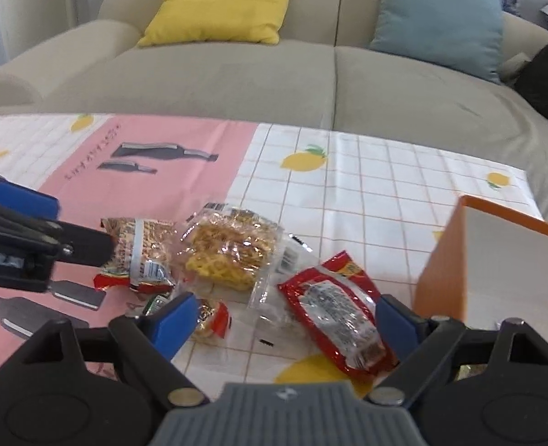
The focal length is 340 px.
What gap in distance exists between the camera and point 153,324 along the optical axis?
9.8 cm

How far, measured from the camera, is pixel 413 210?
1.380ft

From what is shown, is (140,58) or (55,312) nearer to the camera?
(55,312)

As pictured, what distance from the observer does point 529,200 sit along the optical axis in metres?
0.463

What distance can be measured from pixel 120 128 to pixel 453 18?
102.1cm

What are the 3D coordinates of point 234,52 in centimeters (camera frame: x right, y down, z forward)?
(-10.8, -44.9, 82.1)

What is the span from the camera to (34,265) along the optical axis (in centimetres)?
10.3

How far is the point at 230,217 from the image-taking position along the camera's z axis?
342 mm

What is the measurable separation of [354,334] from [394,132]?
442 millimetres

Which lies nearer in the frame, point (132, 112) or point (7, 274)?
point (7, 274)

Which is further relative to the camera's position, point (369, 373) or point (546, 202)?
point (546, 202)

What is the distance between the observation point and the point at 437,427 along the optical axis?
4.4 cm

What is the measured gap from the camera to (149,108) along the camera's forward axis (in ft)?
2.033

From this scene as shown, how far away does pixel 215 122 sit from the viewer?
1.877 feet

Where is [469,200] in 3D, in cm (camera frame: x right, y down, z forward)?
(16.3, -1.8, 25.2)

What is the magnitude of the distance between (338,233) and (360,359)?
164 mm

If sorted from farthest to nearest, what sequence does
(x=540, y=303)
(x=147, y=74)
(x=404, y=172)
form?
1. (x=147, y=74)
2. (x=404, y=172)
3. (x=540, y=303)

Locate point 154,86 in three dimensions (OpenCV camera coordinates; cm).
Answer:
(-26.9, -30.3, 68.7)

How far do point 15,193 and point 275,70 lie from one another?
27.34 inches

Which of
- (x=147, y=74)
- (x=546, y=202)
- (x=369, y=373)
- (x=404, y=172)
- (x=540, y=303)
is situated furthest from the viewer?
(x=147, y=74)

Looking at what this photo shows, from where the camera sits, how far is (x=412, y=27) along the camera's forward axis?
0.888 m

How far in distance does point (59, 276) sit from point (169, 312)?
28.9 cm

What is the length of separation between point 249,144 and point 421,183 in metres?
0.266
